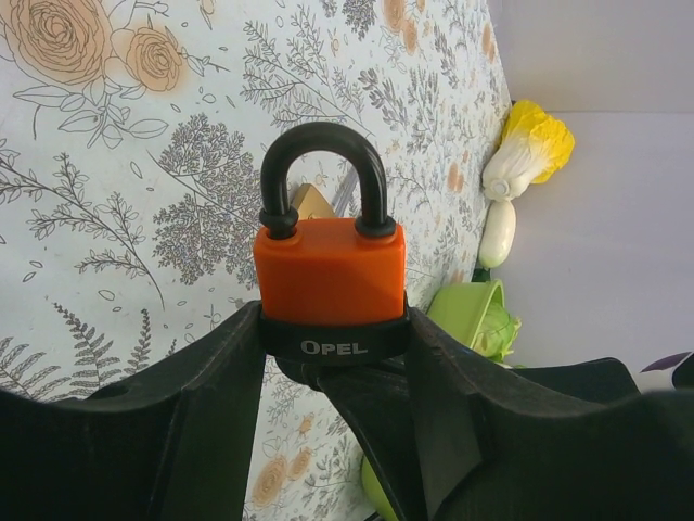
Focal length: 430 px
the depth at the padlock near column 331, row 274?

That's 12.0 centimetres.

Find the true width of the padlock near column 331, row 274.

About 4.3 centimetres, judging by the image.

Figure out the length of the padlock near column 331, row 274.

It's 7.0 centimetres long.

